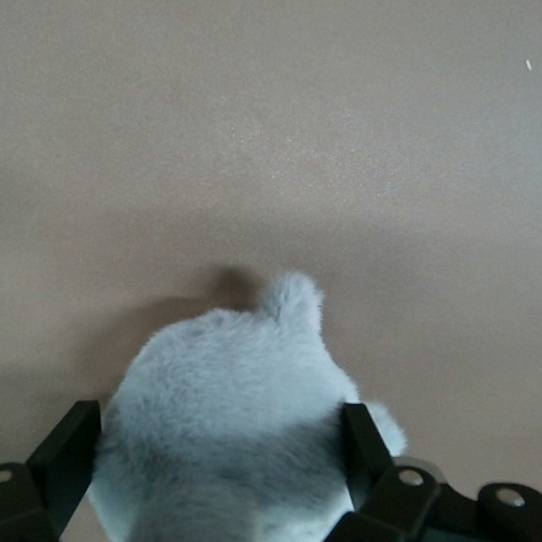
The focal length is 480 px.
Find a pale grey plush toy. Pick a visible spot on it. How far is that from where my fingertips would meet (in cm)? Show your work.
Where the fingertips would meet: pixel (220, 435), depth ≈ 16.4 cm
Pale grey plush toy: pixel (233, 399), depth ≈ 13.5 cm
Ahead = object depth - fingertip depth = 13.5 - 16.4 = -2.9 cm
Right of the fingertips ≈ 0.6 cm
Down from the fingertips ≈ -2.2 cm
Straight-line distance = √(ahead² + right² + down²) = √((-2.9)² + 0.6² + (-2.2)²) = 3.7 cm
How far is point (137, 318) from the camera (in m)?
0.174
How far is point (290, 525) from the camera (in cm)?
12.8
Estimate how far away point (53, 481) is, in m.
0.120
